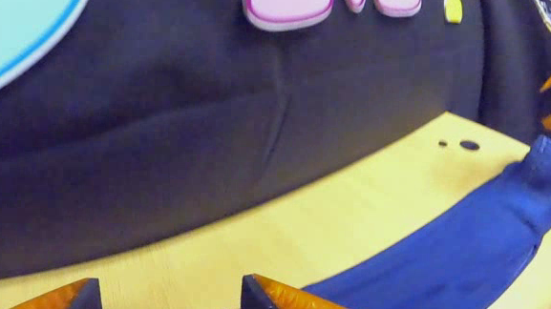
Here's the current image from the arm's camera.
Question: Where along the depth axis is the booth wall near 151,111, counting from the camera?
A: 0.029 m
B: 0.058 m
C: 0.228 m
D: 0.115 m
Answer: C

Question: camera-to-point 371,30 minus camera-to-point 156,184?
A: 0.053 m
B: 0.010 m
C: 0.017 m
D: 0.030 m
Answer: A

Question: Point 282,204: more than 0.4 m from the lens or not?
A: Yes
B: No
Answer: A

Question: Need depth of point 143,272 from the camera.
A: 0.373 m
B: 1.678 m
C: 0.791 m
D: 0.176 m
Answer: A

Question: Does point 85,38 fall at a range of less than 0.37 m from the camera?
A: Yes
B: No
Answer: A

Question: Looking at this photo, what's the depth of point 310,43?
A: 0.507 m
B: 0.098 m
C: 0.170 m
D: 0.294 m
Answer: D

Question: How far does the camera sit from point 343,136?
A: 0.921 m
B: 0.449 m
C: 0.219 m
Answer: B

